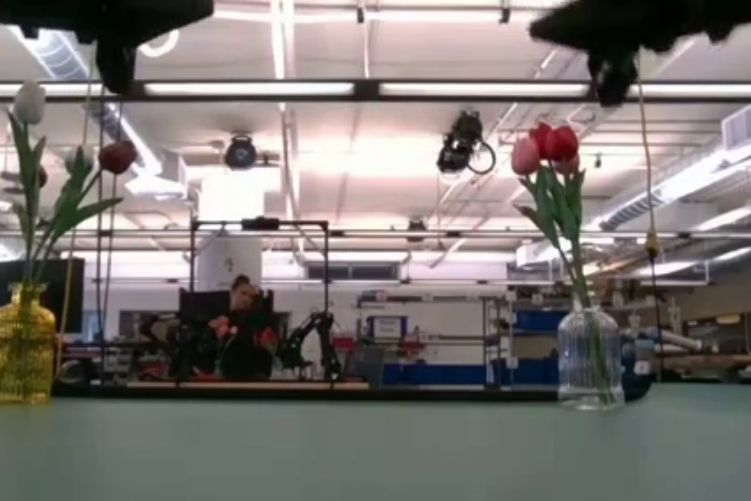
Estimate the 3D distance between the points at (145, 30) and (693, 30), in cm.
41.7
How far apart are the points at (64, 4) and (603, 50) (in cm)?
40.7
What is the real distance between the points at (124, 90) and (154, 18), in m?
0.089
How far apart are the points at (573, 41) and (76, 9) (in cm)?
37.5
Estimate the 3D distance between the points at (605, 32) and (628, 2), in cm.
2.3
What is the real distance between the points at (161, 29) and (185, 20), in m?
0.021
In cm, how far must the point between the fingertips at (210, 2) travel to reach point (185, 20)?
2.4
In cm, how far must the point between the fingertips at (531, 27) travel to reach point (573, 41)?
3.4
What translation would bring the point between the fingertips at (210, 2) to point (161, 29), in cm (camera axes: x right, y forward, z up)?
-3.9, 0.2, -2.0
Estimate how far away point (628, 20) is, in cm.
41.2
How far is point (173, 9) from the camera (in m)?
0.441
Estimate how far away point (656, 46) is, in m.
0.445
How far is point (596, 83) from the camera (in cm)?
51.6
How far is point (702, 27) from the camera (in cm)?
42.8
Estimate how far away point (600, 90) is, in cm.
51.6
